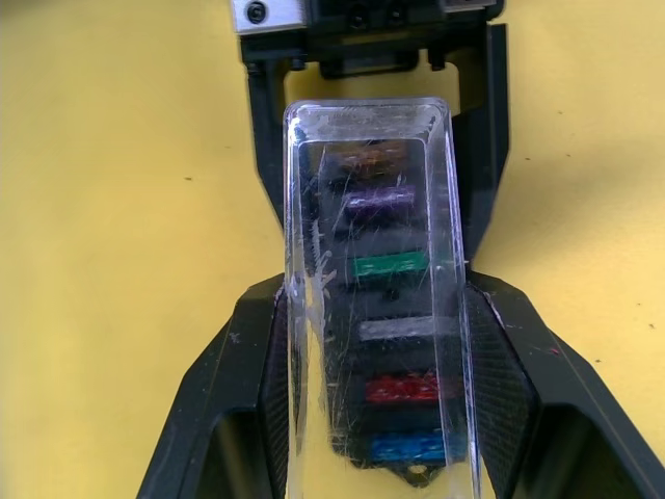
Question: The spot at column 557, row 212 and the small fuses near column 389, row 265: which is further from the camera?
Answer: the spot at column 557, row 212

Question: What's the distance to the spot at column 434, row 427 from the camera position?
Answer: approximately 9.6 centimeters

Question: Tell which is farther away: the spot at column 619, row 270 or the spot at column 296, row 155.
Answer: the spot at column 619, row 270

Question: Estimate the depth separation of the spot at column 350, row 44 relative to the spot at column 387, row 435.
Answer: approximately 2.0 centimeters

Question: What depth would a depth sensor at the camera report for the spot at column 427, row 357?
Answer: approximately 9.7 centimeters

